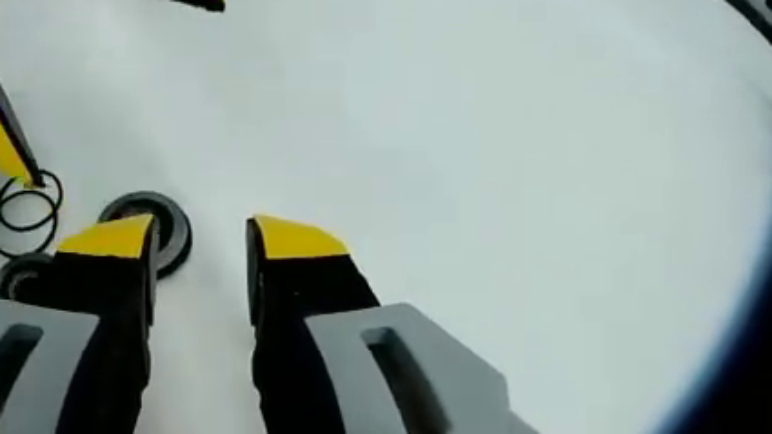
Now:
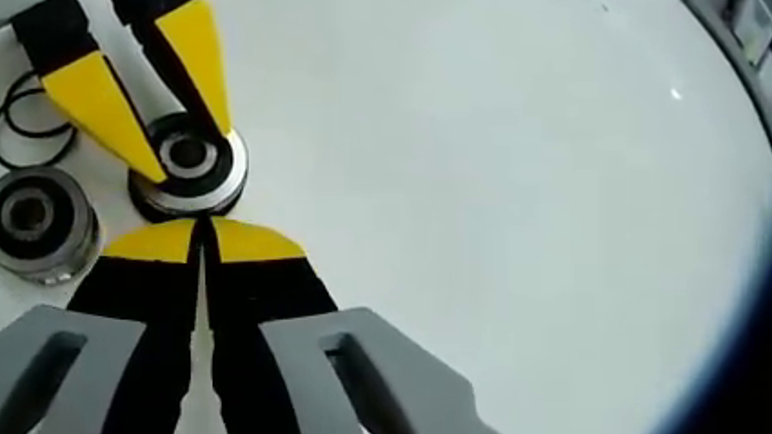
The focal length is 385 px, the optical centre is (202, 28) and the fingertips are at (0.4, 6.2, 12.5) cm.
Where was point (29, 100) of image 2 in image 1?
[16, 201]
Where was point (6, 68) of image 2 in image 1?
out of view
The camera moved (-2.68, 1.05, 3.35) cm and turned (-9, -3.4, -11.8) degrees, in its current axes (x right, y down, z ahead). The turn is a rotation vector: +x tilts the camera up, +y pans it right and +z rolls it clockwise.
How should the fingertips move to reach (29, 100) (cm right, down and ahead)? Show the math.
In image 1: (16, 201)
Lens distortion: too large to triangulate
Depth ≈ 16.8 cm
Right of the camera ≈ -8.2 cm
Down from the camera ≈ 3.5 cm
From the fingertips = (right, down, depth) - fingertips = (-8.2, 3.5, 16.8) - (0.4, 6.2, 12.5) = (-8.6, -2.7, 4.3) cm
If I closed now, would that point be between the fingertips? no
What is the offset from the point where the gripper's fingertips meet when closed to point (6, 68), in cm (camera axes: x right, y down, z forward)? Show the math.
In image 1: out of view, so can't triangulate
Depth ≈ 18.4 cm
Right of the camera ≈ -10.4 cm
Down from the camera ≈ 2.1 cm
From the fingertips = (right, down, depth) - fingertips = (-10.4, 2.1, 18.4) - (0.4, 6.2, 12.5) = (-10.8, -4.1, 5.9) cm
If I closed now, would that point be between the fingertips? no
